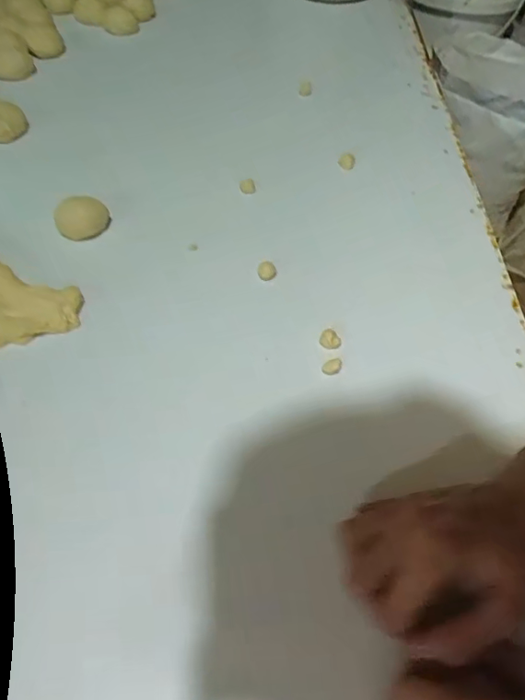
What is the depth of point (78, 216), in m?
0.53
